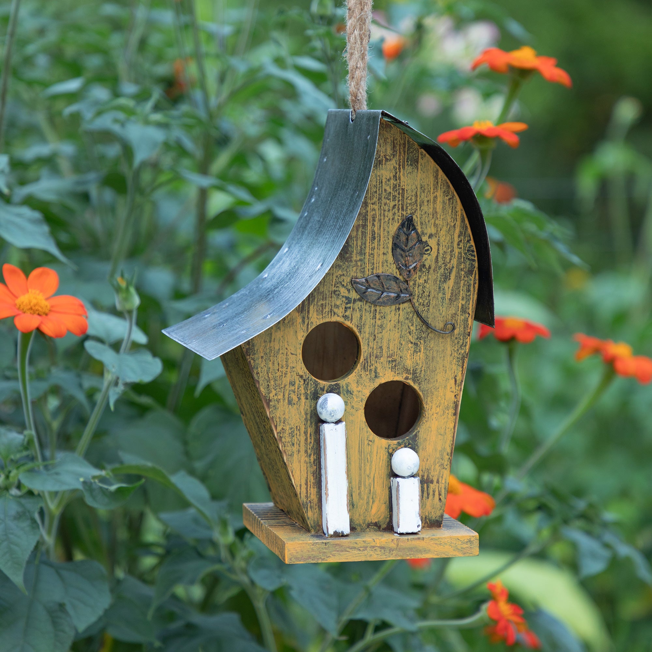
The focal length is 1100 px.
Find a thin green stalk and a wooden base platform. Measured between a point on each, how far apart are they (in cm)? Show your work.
Thin green stalk: pixel (105, 392), depth: about 63.0 cm
Wooden base platform: pixel (356, 541), depth: about 57.4 cm
Difference across the image: about 16.1 cm
Depth difference = 63.0 - 57.4 = 5.6 cm
Total distance = sqrt(difference across the image^2 + depth difference^2) = sqrt(16.1^2 + 5.6^2) = 17.0 cm
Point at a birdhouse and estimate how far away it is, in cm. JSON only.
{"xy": [360, 348], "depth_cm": 59.7}
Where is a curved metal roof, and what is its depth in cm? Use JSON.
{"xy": [324, 237], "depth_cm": 58.1}
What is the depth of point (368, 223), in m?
0.589
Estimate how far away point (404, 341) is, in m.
0.604
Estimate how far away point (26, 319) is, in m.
0.556
